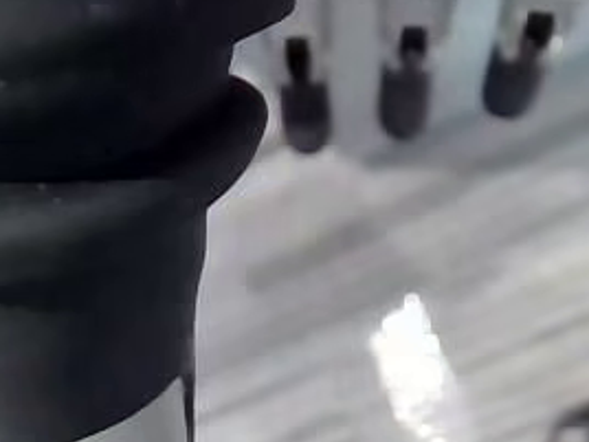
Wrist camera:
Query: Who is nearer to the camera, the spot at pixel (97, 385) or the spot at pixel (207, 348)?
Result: spot at pixel (97, 385)
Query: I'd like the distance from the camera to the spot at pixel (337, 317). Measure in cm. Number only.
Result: 63.7
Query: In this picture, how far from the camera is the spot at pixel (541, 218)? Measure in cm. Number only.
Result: 56.9
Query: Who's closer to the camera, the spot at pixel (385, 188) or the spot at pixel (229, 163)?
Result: spot at pixel (229, 163)
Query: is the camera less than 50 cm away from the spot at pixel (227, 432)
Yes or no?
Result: no
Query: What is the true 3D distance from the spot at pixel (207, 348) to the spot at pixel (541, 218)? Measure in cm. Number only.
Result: 35.0
